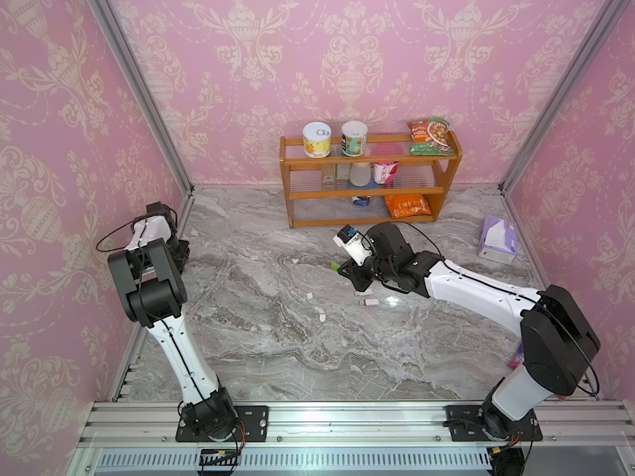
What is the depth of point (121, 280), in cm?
56.6
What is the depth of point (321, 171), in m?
0.983
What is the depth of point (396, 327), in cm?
90.0
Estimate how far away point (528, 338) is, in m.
0.454
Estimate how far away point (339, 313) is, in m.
0.926
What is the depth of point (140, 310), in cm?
56.8
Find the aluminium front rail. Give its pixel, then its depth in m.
(93, 422), 0.783 m
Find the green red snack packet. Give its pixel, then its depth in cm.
(430, 137), 88.9 cm
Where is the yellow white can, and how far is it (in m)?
(317, 135), 0.866 m
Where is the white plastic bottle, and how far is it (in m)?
(360, 172), 1.007 m
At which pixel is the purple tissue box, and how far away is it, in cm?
(499, 242), 99.8 cm
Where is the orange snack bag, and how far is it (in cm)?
(401, 206), 111.4 cm
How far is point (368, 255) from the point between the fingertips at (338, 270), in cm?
11.2
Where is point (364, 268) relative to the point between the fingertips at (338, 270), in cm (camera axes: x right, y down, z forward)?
5.6, -2.2, -9.9
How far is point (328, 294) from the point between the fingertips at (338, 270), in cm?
13.8
